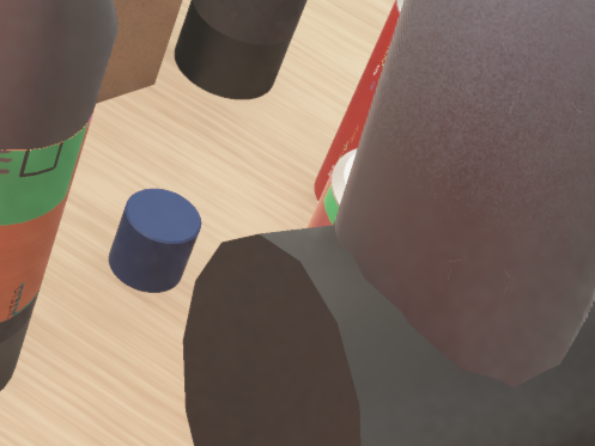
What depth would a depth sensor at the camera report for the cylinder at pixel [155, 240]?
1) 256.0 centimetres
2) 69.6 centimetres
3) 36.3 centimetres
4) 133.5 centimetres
2) 69.6 centimetres
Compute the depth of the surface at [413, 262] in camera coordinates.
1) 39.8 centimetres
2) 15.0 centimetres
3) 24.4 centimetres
1) 39.8 centimetres
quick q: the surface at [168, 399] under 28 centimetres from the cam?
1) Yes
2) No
2) No
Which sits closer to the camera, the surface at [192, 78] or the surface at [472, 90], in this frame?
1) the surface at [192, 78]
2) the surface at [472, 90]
2) the surface at [472, 90]
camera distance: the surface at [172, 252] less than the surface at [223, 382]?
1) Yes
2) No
2) No
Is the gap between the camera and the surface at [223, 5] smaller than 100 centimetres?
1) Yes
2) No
1) Yes
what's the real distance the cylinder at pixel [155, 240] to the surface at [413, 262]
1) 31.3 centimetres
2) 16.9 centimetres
1) 31.3 centimetres
